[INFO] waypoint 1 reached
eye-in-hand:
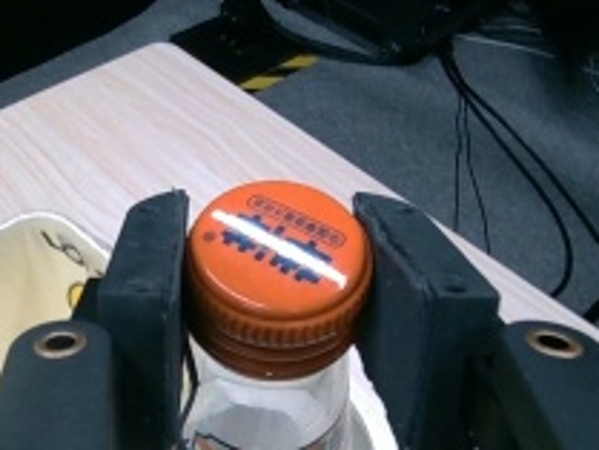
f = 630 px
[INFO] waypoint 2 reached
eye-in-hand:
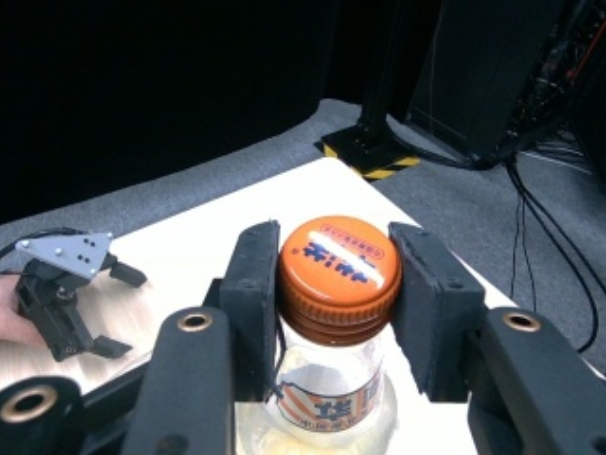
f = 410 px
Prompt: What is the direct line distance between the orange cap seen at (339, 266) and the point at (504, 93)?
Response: ~1745mm

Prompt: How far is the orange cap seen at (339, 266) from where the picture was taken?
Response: ~88mm

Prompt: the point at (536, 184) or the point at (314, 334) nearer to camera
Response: The point at (314, 334)

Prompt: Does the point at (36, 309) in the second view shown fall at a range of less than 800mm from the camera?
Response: Yes

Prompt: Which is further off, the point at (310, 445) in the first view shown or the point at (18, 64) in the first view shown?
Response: The point at (18, 64) in the first view shown

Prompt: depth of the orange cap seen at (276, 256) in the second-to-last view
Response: ~89mm

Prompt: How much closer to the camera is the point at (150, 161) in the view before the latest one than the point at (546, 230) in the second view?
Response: 939mm

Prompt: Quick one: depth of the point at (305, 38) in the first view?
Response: ~1863mm

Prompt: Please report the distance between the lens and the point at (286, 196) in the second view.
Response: ~657mm

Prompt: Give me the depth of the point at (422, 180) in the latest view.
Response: ~1709mm

